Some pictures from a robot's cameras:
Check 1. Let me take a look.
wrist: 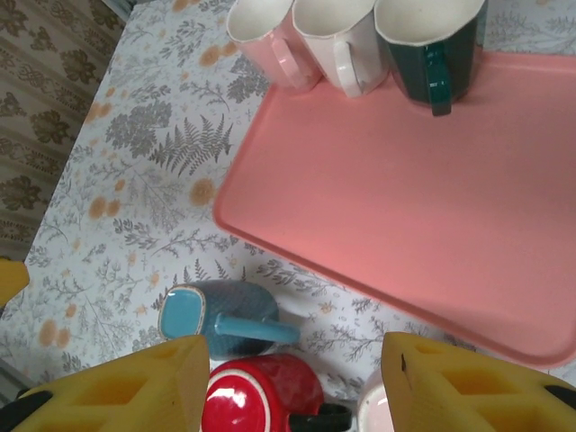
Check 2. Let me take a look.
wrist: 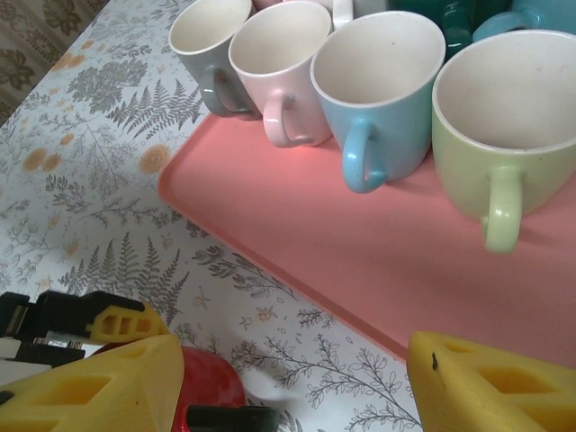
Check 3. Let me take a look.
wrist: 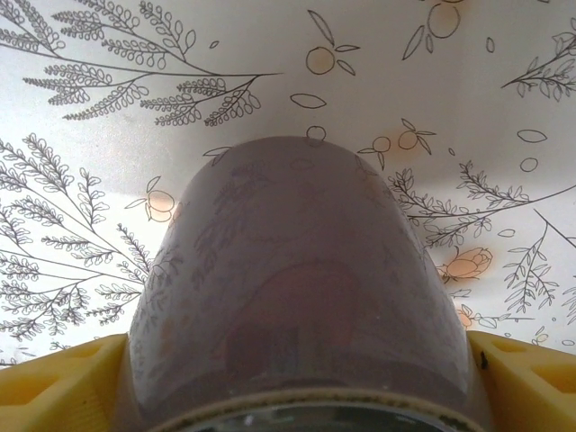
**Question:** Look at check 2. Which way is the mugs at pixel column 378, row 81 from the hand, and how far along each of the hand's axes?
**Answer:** right: 6.6 cm, up: 5.2 cm, forward: 20.9 cm

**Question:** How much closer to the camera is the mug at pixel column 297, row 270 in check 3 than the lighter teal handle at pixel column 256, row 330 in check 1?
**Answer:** 23.5 cm

